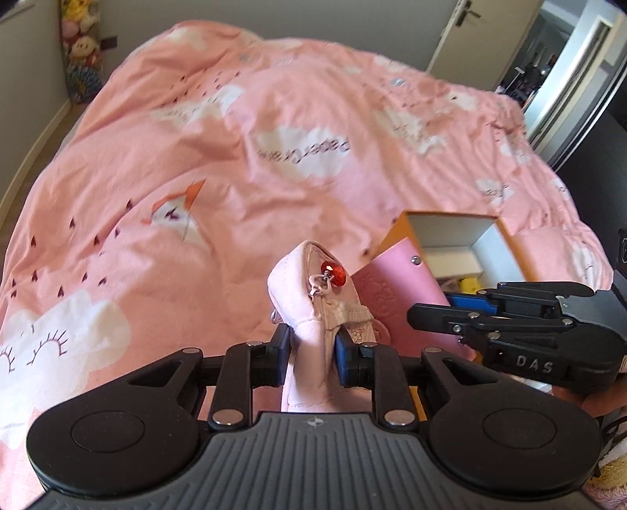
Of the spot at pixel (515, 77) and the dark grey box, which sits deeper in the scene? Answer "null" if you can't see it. null
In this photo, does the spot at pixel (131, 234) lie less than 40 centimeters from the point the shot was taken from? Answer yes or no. Yes.
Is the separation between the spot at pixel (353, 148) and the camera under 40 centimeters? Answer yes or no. No.
